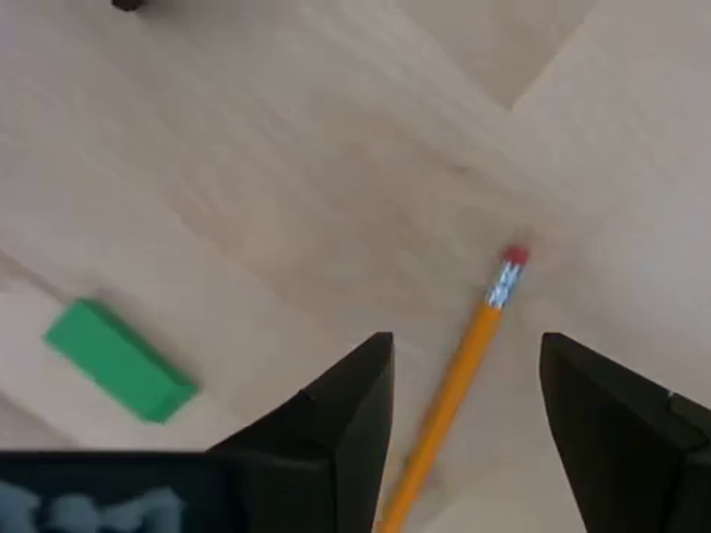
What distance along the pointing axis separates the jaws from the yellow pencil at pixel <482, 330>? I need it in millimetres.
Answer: 51 millimetres.
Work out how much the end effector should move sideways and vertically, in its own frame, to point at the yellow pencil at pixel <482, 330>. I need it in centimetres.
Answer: Right by 1.1 centimetres / down by 2.2 centimetres.
